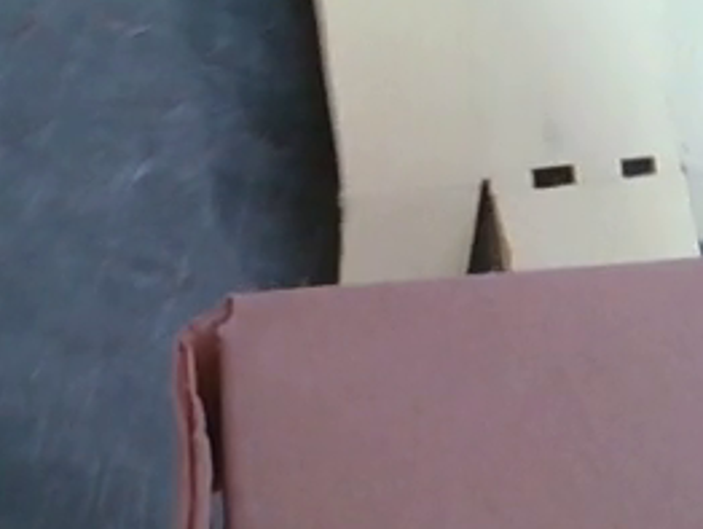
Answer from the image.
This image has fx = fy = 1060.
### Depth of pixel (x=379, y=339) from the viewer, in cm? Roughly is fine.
Somewhere near 6 centimetres.

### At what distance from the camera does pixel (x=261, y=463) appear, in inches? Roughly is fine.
2 inches, roughly.

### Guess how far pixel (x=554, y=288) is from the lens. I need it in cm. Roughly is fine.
Depth: 6 centimetres.

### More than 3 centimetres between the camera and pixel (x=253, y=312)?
Yes.

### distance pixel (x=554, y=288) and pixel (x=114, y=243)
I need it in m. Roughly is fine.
I get 0.12 metres.

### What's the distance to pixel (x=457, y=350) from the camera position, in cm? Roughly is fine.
It's roughly 6 centimetres from the lens.

